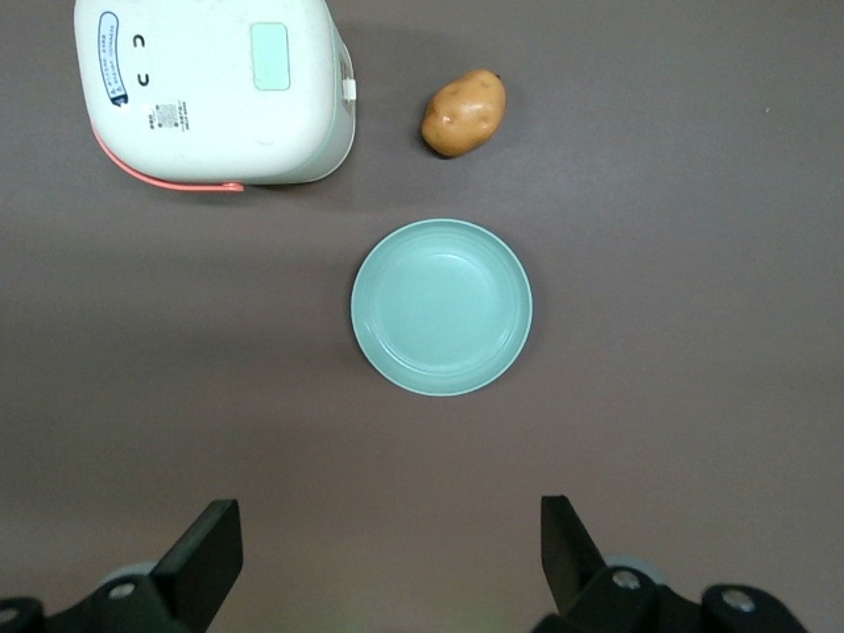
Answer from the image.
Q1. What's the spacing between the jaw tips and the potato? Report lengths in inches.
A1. around 16.4 inches

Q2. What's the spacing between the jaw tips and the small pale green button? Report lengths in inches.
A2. around 13.0 inches

